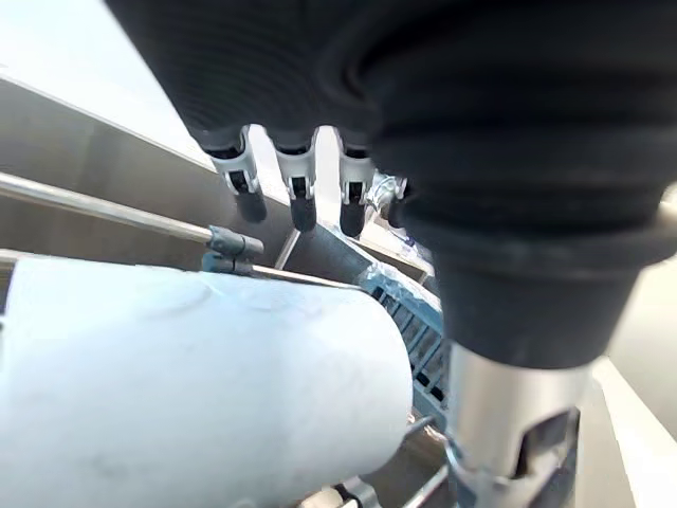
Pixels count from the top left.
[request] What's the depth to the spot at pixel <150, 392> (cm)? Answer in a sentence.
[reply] The spot at pixel <150, 392> appears at a camera distance of 7.3 cm.
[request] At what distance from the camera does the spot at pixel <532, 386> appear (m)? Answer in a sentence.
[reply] In camera coordinates, the spot at pixel <532, 386> has a depth of 0.062 m.
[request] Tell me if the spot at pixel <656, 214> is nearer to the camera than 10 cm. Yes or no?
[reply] Yes
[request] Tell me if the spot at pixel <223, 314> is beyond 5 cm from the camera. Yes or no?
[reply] Yes
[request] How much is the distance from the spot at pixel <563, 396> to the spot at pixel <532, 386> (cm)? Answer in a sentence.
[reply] The vector from the spot at pixel <563, 396> to the spot at pixel <532, 386> has a length of 0.7 cm.
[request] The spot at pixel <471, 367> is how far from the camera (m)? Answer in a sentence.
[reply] From the viewpoint of this photo, the spot at pixel <471, 367> is 0.066 m away.
